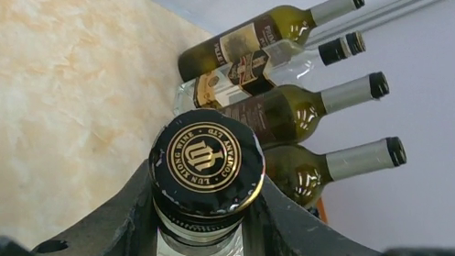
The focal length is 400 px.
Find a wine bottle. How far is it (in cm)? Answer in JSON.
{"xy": [286, 23], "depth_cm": 56.6}
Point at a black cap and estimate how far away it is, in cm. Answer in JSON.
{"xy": [205, 159], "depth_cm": 10.4}
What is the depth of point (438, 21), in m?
0.845
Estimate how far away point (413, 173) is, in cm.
83.1
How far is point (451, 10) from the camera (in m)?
0.834
